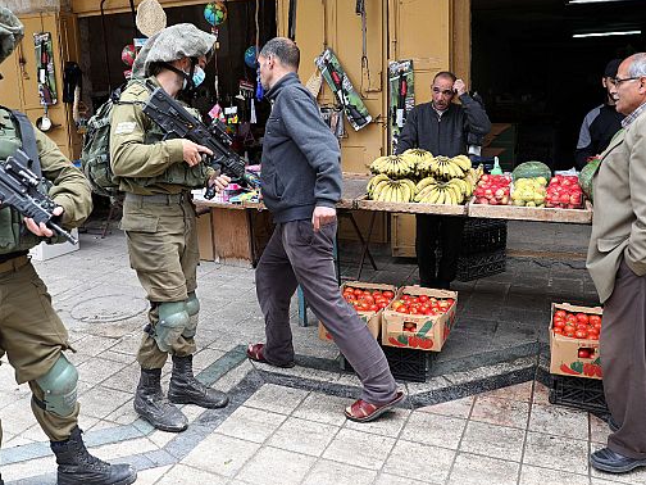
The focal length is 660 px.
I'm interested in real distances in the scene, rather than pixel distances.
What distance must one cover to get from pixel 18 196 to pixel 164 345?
1530 millimetres

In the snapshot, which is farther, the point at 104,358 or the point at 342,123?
the point at 342,123

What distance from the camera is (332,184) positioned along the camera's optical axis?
3881 mm

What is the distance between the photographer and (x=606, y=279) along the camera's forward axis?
3376 mm

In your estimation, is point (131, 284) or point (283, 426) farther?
point (131, 284)

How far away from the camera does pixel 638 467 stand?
3.52 m

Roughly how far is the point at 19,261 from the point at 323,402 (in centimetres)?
214

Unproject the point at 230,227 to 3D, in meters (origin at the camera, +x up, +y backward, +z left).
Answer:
(0.17, -7.67, 1.08)

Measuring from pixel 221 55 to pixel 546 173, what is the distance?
859 cm

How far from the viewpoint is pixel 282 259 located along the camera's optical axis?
460 cm

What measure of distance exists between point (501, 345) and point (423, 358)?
96 cm

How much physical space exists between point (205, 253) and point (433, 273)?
2883 mm

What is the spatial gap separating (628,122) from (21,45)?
28.6 ft

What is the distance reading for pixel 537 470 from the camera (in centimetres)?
353

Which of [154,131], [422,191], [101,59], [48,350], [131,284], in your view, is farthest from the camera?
[101,59]

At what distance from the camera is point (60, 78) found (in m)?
9.42

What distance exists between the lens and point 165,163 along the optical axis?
3.70m

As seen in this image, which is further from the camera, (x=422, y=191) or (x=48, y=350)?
(x=422, y=191)

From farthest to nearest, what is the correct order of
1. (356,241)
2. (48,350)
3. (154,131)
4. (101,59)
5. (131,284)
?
(101,59) → (356,241) → (131,284) → (154,131) → (48,350)

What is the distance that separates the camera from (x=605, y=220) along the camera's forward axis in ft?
11.1

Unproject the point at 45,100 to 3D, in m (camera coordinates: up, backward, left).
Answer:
(2.02, -9.41, 3.96)

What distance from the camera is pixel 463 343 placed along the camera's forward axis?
5.23m

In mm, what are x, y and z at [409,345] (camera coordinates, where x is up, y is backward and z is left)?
(-690, -4440, -578)
